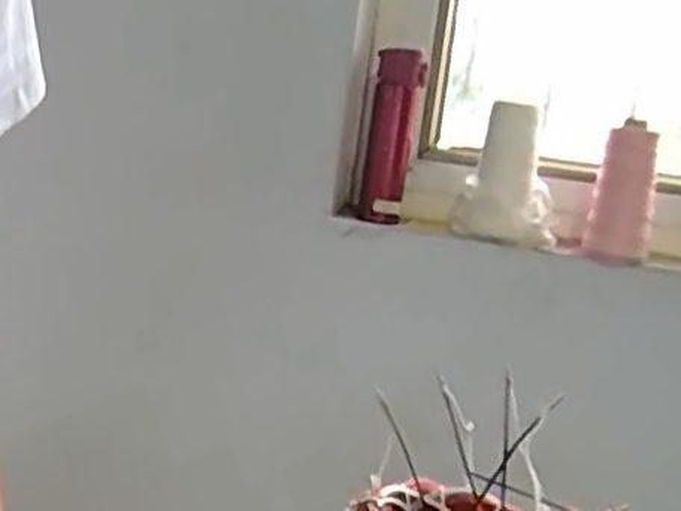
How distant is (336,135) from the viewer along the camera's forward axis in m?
1.13

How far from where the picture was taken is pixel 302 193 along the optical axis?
1116 millimetres

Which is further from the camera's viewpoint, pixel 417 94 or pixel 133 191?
pixel 417 94

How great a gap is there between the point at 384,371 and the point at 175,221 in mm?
323

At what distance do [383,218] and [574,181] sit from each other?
236mm

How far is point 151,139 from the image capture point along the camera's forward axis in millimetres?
1029

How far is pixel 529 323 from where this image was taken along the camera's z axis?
112.1cm

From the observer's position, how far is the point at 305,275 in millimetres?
1118

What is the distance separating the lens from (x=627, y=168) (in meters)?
1.05

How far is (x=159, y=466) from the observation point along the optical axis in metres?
1.10

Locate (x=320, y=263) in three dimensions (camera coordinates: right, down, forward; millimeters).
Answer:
(-24, 10, 1124)

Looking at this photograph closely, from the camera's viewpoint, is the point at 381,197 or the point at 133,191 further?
the point at 381,197

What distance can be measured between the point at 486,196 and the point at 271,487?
42.4 cm

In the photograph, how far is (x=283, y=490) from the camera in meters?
1.07

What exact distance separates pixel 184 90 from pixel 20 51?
766 millimetres

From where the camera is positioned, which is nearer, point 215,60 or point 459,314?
point 215,60

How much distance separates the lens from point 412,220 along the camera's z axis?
1.18 m

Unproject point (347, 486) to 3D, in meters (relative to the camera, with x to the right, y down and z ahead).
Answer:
(0.008, 0.265, 1.068)

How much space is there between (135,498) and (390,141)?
0.52 metres

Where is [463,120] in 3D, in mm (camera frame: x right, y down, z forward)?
(186, -205, 1415)

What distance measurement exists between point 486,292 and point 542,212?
0.475 feet
